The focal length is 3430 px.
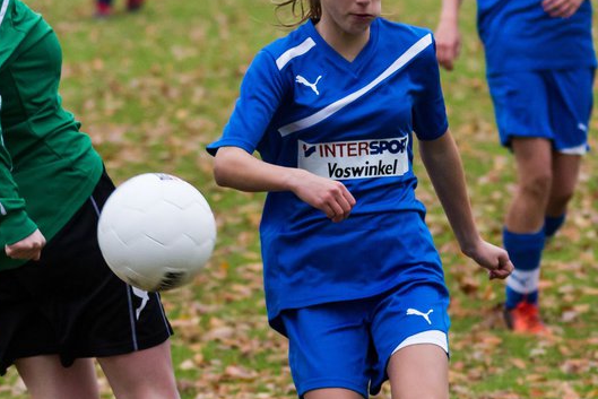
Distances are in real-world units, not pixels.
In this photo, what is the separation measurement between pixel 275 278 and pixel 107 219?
66cm

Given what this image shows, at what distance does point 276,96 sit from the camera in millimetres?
8877

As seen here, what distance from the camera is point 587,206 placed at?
20947 mm

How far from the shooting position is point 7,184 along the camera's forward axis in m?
8.39

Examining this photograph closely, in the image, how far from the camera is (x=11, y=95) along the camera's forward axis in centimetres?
861

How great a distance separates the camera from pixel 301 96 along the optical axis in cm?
897

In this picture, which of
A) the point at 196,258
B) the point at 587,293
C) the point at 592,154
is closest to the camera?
the point at 196,258

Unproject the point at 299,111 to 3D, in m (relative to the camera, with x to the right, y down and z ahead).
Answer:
(0.00, -0.23, 9.01)

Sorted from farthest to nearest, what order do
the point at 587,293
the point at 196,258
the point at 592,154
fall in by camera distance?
1. the point at 592,154
2. the point at 587,293
3. the point at 196,258

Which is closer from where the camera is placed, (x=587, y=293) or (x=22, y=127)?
(x=22, y=127)

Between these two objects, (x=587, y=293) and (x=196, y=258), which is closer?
(x=196, y=258)

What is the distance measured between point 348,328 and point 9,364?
2.92ft

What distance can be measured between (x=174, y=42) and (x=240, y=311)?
448 inches

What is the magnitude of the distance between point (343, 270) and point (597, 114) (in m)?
16.1

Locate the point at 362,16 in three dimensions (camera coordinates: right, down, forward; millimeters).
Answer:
(162, -469, 8797)

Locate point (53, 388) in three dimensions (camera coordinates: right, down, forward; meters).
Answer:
(-0.66, 0.51, 9.28)

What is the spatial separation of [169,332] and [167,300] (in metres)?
8.59

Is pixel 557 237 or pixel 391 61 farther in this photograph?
pixel 557 237

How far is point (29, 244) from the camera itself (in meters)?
8.40

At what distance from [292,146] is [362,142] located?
22 cm

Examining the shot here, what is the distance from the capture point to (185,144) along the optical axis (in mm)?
23435

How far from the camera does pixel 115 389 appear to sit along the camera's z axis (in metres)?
9.32

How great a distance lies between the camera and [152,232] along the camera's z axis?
27.7ft
